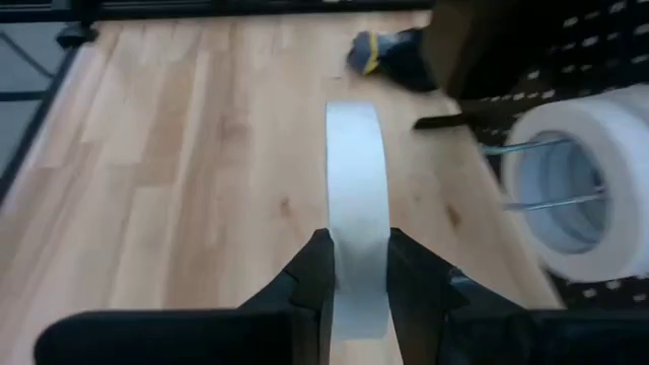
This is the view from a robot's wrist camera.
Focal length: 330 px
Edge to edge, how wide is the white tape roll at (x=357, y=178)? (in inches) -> Looks like 0.7in.
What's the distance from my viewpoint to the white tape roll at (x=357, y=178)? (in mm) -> Looks like 100mm.
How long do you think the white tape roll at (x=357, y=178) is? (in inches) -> Maybe 3.1in.
